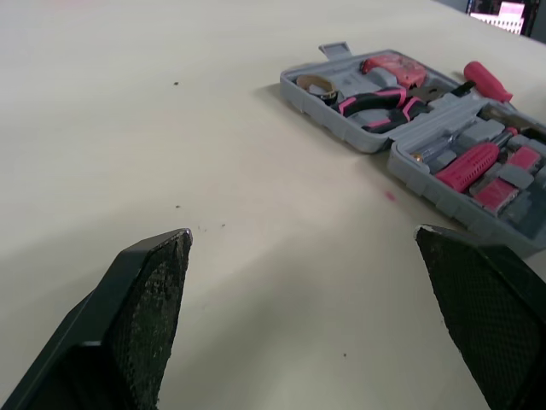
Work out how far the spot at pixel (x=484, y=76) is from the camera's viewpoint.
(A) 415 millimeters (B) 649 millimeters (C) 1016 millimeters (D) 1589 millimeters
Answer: A
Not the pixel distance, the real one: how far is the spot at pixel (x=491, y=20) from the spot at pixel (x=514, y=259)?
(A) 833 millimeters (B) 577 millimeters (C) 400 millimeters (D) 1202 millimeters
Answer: D
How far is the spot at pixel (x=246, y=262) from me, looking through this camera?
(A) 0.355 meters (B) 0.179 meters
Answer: B
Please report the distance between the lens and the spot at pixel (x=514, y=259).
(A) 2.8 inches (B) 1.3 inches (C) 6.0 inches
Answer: A
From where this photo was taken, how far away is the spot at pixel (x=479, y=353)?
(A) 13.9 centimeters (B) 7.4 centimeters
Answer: B
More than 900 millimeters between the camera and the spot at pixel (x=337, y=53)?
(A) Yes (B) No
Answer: B
